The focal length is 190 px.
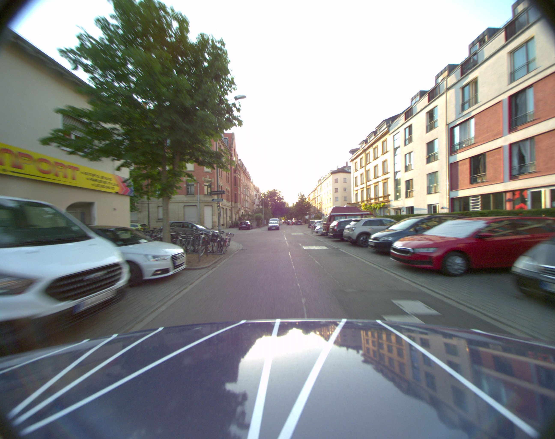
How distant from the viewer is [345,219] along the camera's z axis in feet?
49.8

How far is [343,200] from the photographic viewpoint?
6109 centimetres

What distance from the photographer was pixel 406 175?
26.1m

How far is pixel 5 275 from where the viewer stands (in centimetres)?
206

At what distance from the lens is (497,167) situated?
50.2ft

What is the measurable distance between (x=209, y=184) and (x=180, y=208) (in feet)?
17.8

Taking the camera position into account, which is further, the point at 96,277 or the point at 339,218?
the point at 339,218

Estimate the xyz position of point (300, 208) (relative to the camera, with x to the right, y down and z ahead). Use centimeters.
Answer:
(657, -411, 5935)

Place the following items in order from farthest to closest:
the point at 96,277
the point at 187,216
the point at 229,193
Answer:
the point at 229,193 > the point at 187,216 > the point at 96,277

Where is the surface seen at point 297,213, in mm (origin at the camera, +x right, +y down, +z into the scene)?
(7336, -3238, 74168)

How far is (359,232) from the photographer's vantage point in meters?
10.2

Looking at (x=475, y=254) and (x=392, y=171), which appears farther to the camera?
(x=392, y=171)

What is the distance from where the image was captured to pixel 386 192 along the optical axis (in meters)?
31.6

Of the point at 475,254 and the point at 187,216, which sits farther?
the point at 187,216

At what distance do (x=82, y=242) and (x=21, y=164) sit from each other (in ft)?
23.2

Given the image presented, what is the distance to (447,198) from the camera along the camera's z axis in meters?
19.8

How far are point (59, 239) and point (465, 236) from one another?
28.5 feet

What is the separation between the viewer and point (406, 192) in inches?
1034

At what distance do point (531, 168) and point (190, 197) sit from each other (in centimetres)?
3357

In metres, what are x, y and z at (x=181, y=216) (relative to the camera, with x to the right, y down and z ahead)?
(-14.14, -0.71, 28.27)

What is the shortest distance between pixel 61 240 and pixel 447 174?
2698 centimetres

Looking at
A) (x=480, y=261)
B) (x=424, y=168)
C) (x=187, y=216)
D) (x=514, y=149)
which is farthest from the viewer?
(x=187, y=216)

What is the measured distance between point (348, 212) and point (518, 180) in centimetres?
1205
